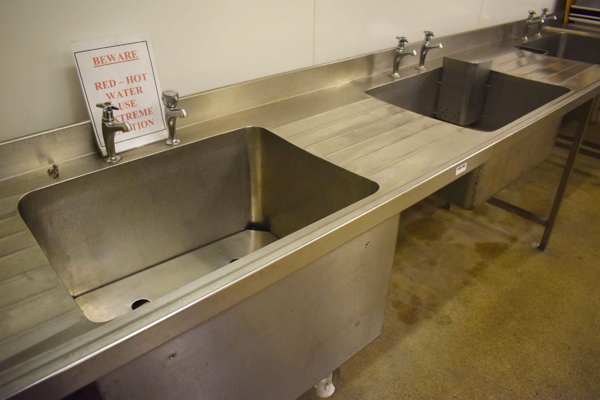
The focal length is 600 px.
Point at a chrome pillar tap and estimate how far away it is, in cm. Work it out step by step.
Pixel: (111, 130)
Edge pixels: (108, 101), (113, 162)
Apparent span = sqrt((113 - 108)^2 + (162 - 101)^2) = 61 px
Real span ≈ 14.8 cm
Distance from the camera = focal length * real span / apparent span = 600 * 14.8 / 61 = 145.6 cm
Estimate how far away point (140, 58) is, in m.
1.533
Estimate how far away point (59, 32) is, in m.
1.462
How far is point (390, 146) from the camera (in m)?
1.626
